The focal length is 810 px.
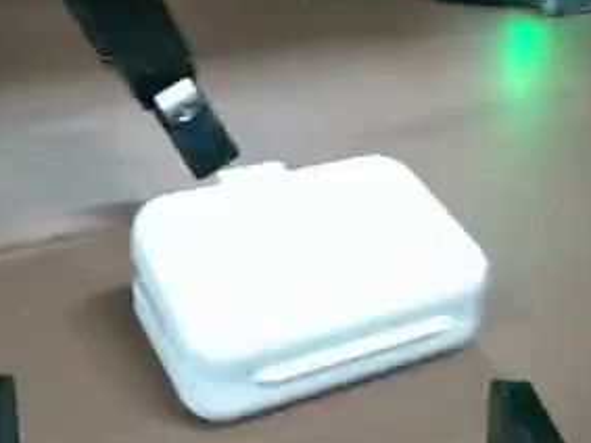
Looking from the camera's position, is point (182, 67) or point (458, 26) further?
point (458, 26)

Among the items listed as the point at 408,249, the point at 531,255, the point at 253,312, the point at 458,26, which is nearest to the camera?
the point at 253,312

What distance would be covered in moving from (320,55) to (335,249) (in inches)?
14.28

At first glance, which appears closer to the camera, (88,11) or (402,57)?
(88,11)

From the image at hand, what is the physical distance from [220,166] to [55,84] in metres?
0.259

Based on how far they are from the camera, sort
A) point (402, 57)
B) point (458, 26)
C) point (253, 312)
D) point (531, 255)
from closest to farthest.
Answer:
point (253, 312), point (531, 255), point (402, 57), point (458, 26)

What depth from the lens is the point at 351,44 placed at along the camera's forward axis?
0.629 metres

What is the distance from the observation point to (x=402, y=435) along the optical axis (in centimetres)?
25.2

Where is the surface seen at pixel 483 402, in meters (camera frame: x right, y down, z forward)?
(0.060, 0.057, 0.266)

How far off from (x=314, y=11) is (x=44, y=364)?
51.6 cm

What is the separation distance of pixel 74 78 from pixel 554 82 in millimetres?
331

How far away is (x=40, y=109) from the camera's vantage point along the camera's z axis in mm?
493

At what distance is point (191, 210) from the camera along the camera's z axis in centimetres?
27.6

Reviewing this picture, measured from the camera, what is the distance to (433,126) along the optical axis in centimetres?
48.0

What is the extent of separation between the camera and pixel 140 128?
1.544 feet

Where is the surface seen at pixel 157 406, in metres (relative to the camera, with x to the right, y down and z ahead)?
(-0.043, 0.057, 0.262)

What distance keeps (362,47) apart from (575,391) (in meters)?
0.403

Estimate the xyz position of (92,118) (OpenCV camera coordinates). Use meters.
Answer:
(-0.121, -0.062, 0.483)

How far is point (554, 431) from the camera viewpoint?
12.4 cm

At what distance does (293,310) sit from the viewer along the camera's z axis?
0.817 feet

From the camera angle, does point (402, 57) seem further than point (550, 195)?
Yes

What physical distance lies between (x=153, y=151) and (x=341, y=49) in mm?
230

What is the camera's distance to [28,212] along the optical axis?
37.7cm
